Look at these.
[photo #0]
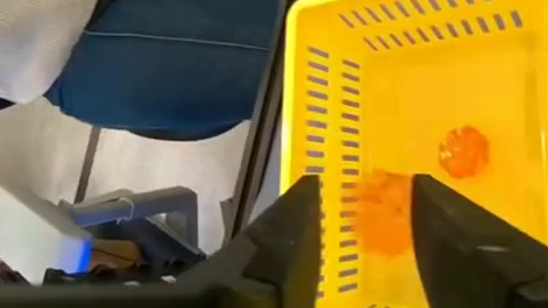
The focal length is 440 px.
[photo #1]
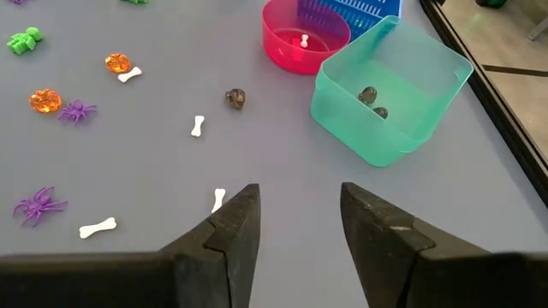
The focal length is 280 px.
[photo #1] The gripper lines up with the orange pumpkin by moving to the left.
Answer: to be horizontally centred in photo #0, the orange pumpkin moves left.
